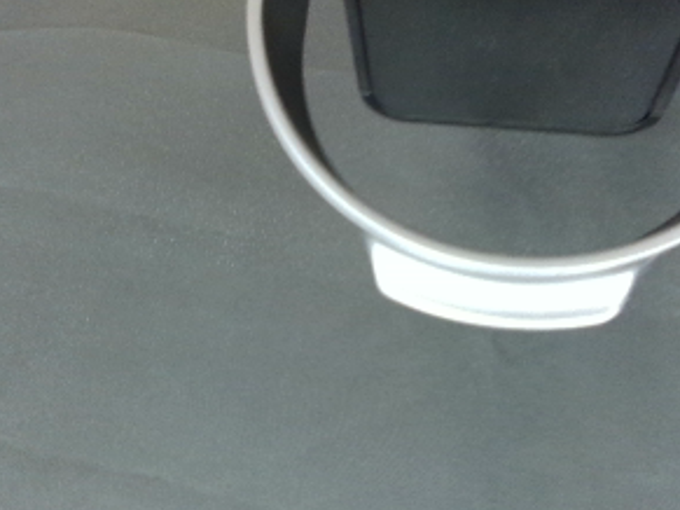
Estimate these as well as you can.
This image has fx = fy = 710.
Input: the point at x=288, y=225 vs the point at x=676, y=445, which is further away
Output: the point at x=288, y=225
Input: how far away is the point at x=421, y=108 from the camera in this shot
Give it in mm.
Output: about 302 millimetres
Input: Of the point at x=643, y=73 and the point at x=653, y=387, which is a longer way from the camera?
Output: the point at x=653, y=387
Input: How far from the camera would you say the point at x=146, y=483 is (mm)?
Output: about 361 millimetres
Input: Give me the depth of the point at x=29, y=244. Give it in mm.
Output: about 421 millimetres
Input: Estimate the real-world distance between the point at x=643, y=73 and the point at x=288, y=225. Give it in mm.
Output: about 218 millimetres
